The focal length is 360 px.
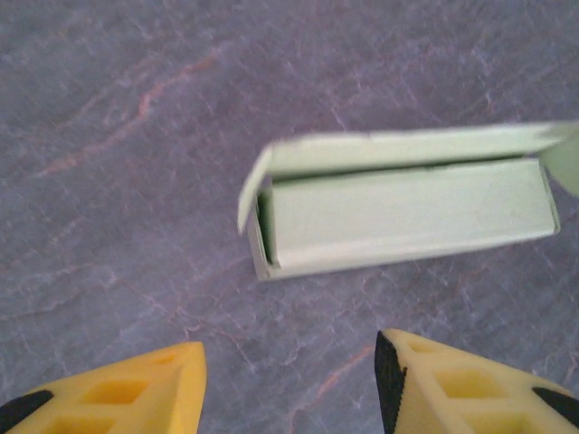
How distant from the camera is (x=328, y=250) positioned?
15.8cm

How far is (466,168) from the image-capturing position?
17.5 centimetres

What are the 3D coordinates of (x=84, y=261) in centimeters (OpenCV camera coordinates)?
(-14.8, 3.2, 26.1)

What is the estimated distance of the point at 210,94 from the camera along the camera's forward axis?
0.972 ft

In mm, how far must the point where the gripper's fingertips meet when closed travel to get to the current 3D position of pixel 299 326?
173

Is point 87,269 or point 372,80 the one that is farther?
point 372,80

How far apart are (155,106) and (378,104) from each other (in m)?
0.187

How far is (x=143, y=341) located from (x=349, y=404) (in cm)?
15.3

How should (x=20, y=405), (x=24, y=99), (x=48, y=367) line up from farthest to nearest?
(x=24, y=99), (x=48, y=367), (x=20, y=405)

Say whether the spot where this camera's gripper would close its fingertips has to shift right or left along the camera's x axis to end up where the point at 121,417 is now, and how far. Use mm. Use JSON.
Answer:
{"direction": "left", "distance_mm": 28}

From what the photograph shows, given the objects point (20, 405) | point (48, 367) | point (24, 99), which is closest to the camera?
point (20, 405)

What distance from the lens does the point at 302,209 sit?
0.159m

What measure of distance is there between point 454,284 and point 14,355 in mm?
323

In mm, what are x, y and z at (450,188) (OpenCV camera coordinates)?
(80, -14, 172)

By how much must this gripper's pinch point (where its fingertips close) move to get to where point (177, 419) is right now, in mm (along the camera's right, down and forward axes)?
(-23, 7, -21)

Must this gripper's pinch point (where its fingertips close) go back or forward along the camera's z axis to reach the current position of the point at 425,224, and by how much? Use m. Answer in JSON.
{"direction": "forward", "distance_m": 0.074}

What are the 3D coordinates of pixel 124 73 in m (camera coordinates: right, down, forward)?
(-0.134, -0.121, 0.296)

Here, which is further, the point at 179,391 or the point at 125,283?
the point at 125,283

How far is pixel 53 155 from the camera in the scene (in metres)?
0.277

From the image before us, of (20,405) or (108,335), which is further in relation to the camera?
(108,335)

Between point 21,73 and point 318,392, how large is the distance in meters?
0.344

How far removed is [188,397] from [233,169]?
8.62 inches

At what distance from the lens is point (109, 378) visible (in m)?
0.071

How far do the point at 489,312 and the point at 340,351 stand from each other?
0.120 meters

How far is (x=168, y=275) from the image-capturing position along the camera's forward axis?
0.262 meters

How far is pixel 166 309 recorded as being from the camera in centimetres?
25.7

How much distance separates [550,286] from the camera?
278 mm
